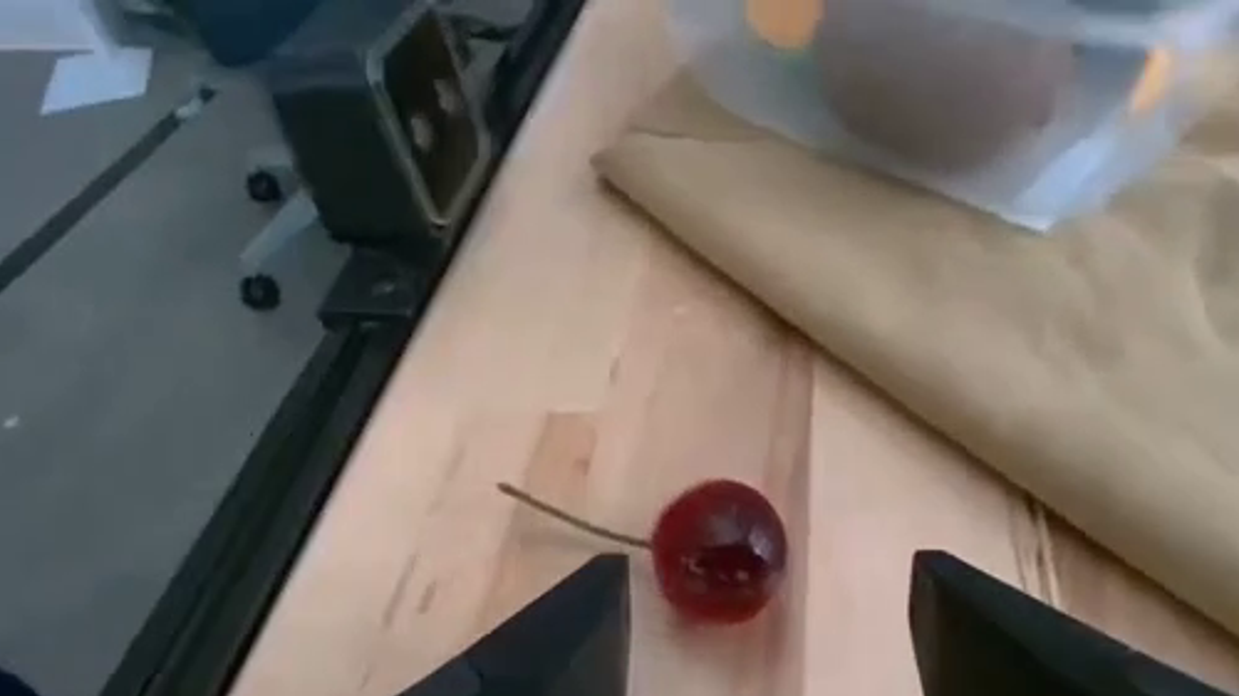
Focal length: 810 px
Grasp planning: width of the red round fruit near 719,541, in centimeters? Roughly is fine. Tell me briefly.
Answer:
About 2 cm, judging by the image.
